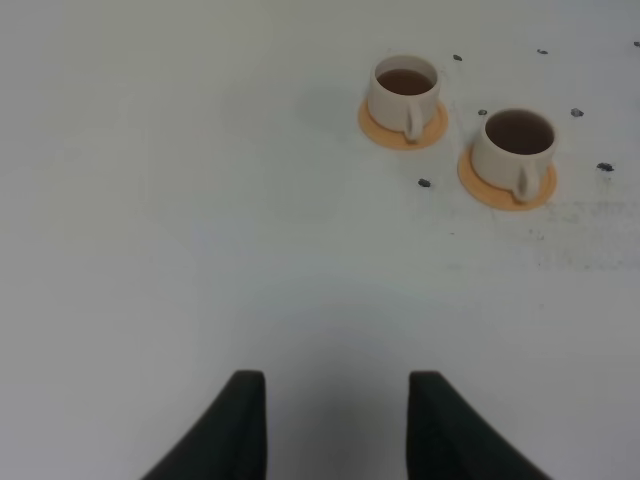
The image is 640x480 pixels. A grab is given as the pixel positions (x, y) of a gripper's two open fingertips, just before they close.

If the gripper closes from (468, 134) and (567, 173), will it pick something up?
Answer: Yes

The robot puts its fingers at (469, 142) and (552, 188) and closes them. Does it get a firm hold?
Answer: Yes

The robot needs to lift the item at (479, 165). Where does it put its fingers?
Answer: [[460, 143], [563, 170]]

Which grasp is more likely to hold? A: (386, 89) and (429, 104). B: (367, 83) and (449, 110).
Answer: B

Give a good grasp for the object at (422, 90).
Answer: [[356, 91], [451, 100]]

